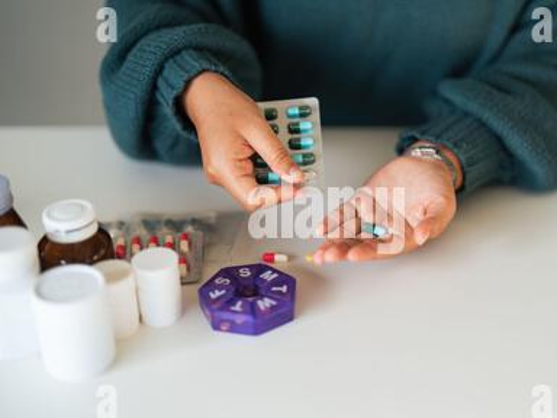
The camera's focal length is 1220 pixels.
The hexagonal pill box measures 8.2cm across.
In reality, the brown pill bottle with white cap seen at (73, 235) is 5.4cm wide.
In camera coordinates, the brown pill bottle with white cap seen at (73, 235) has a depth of 99.1cm.
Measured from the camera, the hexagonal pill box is 105.1cm away.
